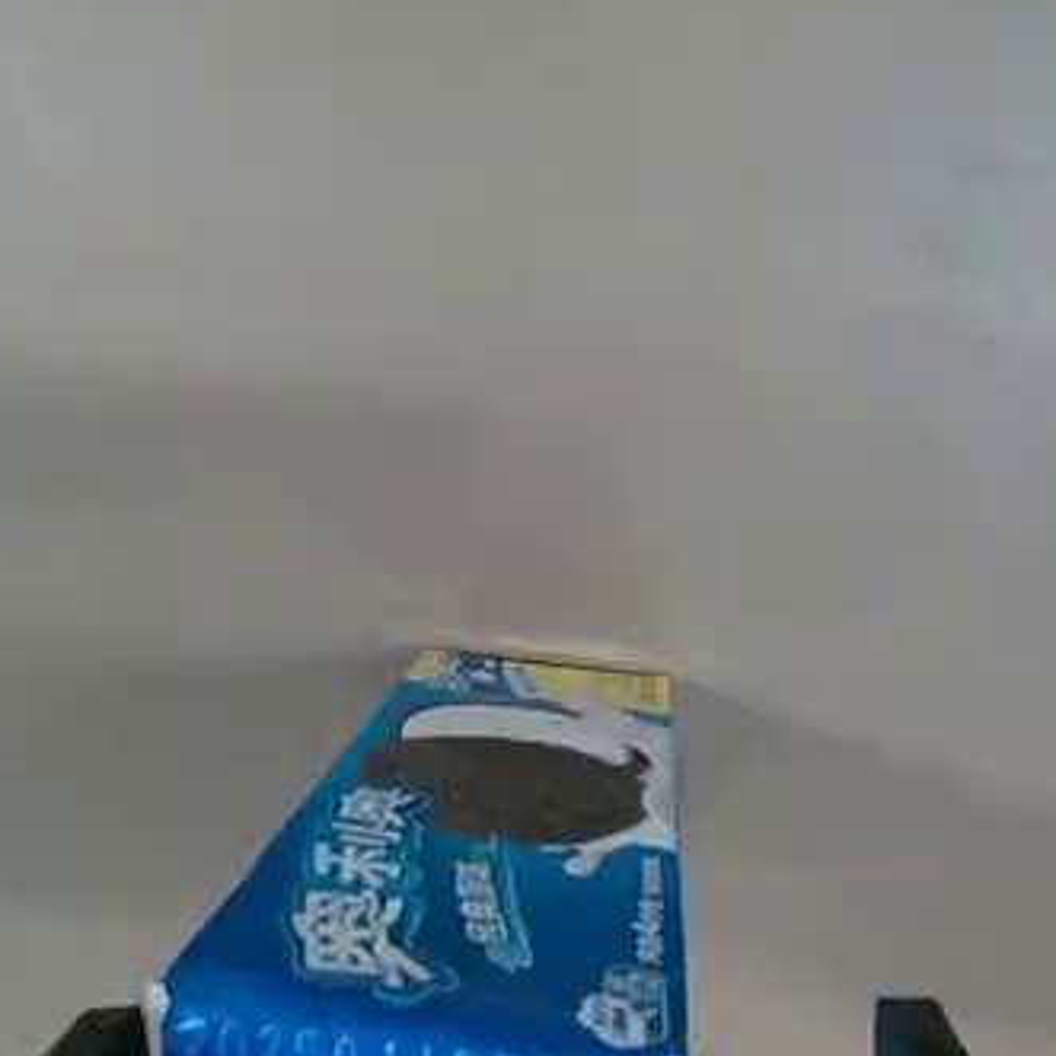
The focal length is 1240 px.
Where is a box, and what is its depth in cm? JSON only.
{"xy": [419, 1028], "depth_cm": 14.0}
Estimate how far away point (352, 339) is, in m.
0.289
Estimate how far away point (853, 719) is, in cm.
30.4
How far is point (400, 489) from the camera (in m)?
0.296
